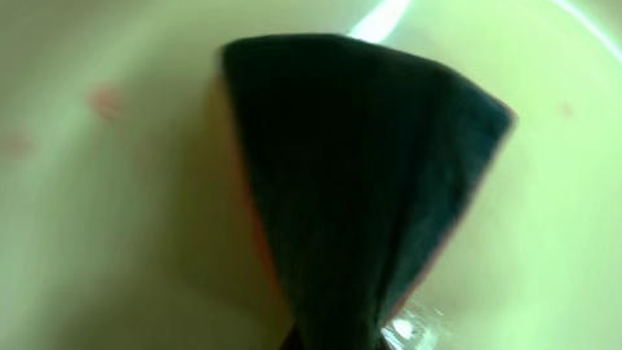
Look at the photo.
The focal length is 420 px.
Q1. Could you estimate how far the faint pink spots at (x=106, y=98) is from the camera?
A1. Estimated at 9.4 centimetres.

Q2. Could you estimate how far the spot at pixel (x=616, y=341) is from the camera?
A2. Estimated at 10.4 centimetres.

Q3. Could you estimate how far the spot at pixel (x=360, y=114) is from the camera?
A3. Estimated at 9.1 centimetres.

